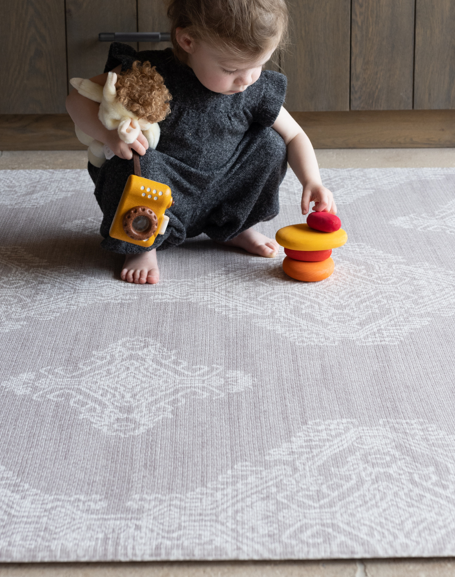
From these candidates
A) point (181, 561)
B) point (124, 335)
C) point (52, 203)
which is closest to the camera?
point (181, 561)

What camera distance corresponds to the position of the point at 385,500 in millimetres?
740

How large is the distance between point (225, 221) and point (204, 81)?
220mm

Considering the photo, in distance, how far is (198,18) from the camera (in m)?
1.11

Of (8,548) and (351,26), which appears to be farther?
(351,26)

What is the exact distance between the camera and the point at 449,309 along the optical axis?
110 centimetres

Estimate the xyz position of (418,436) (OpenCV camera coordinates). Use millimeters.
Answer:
(183, 142, 829)

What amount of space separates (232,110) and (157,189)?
0.18 m

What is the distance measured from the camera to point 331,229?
1187 mm

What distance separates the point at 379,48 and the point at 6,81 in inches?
31.4

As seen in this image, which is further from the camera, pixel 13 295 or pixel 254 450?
pixel 13 295

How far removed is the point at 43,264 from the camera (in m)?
1.26

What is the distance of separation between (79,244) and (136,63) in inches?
12.2

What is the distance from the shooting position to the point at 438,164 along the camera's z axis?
1.82m

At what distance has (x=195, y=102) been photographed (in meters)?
1.22

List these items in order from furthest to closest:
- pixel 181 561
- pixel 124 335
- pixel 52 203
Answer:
pixel 52 203 > pixel 124 335 > pixel 181 561

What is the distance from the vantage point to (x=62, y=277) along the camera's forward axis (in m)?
1.22

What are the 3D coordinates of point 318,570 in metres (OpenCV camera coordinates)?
(0.07, 0.22, 0.69)

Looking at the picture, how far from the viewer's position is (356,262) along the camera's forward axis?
1.26 meters

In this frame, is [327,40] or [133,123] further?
[327,40]

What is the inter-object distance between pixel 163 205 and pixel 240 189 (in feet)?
0.56

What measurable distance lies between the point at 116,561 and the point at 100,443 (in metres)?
0.15

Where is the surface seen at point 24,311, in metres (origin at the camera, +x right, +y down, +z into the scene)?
(-0.26, 0.03, 1.11)
